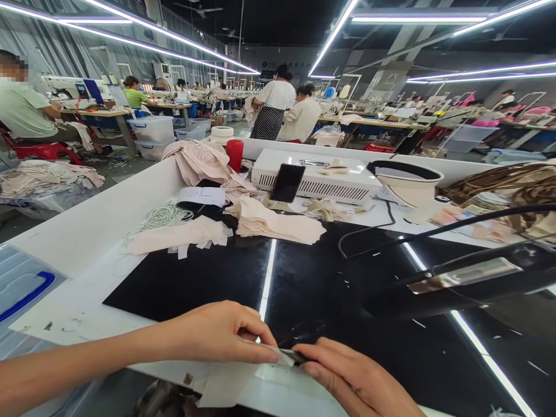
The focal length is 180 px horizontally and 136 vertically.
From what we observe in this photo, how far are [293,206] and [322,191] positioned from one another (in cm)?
11.9

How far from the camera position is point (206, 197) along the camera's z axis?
48.8 cm

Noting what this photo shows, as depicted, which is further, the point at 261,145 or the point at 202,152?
the point at 261,145

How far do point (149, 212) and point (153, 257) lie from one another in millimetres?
180

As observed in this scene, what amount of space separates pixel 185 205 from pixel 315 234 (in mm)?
362

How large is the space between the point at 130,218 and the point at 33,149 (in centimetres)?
207.5

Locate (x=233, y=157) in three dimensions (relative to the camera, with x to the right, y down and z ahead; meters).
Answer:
(-0.167, -0.256, 0.655)

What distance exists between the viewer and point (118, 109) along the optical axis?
5.273 feet

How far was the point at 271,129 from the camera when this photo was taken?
89.23 inches

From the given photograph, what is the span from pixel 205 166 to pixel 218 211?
0.637ft

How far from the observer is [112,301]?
0.238m

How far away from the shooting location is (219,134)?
0.669 m

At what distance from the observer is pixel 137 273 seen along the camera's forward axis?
290 millimetres

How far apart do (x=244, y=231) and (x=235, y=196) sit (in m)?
0.174

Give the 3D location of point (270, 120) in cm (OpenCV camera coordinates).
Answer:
(-10.4, -138.0, 215.8)

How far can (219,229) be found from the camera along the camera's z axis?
410 millimetres

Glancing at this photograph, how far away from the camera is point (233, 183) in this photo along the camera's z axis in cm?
55.9

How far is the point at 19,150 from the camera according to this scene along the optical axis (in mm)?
1053

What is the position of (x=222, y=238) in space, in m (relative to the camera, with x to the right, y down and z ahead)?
(-0.128, 0.094, 0.402)
